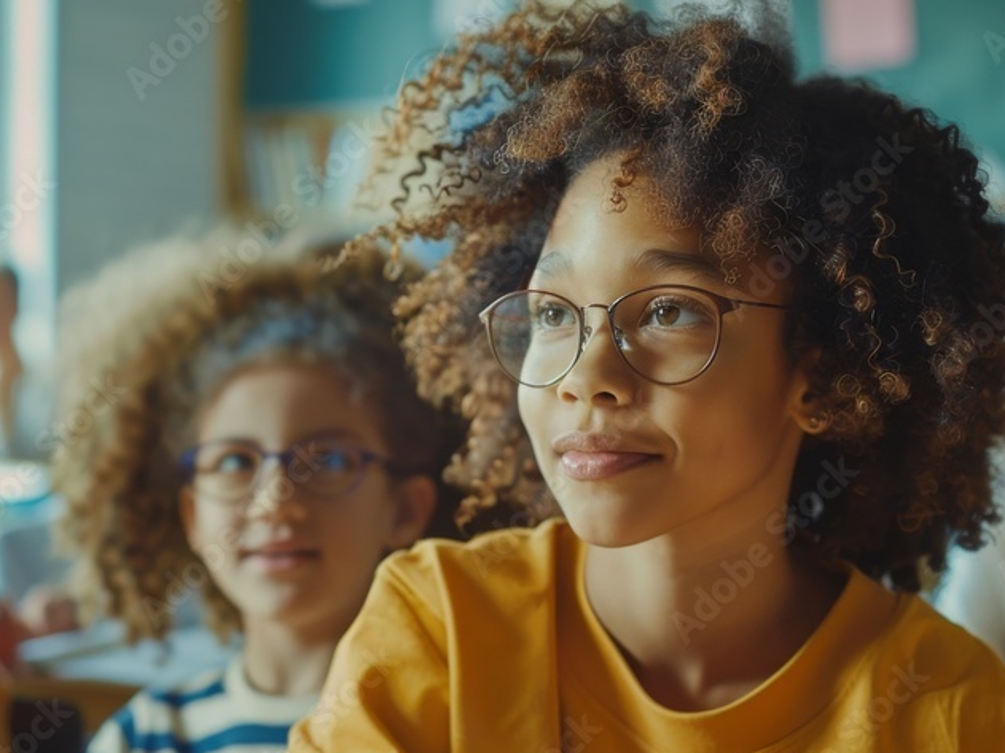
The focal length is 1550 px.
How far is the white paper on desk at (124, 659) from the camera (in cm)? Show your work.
Endpoints: (20, 647), (231, 659)
Real size ≈ 30.1 cm
Size in the image = √((231 - 20)² + (659 - 647)²) = 211 px
Distance = focal length × real size / size in the image = 1550 × 30.1 / 211 = 221.1 cm
